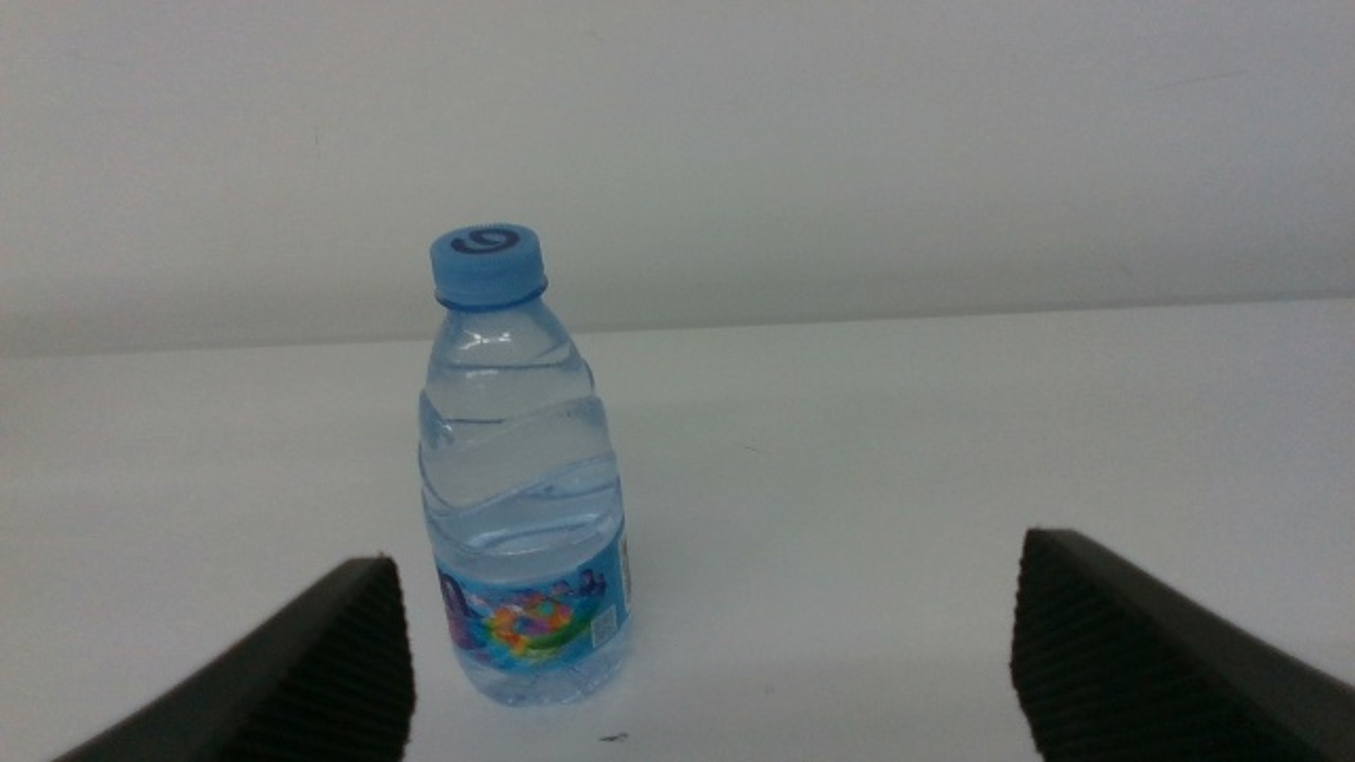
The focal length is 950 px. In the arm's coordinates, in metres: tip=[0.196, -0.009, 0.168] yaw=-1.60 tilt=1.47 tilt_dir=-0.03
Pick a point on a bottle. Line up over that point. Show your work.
Bottle: pixel (524, 517)
Spot straight below the gripper: below the picture
Error right in the picture ≈ -0.054 m
Error up in the picture ≈ 0.150 m
Picture right, in the arm's axes = (cos(yaw), sin(yaw)) = (cos(-1.60), sin(-1.60)) = (-0.029, -1.000)
Picture up, in the arm's axes = (-sin(yaw), cos(yaw)) = (1.000, -0.029)
Move = error right * picture right + error up * picture up = -0.054 * (-0.029, -1.000) + 0.150 * (1.000, -0.029) = (0.152, 0.050) m
Goal = tip + move = (0.196, -0.009) + (0.152, 0.050) = (0.348, 0.041) m
Length of the move = sqrt(0.152^2 + 0.050^2) = 0.160 m
Already lined up (within 0.02 m)? 0.160 >= 0.02, so no
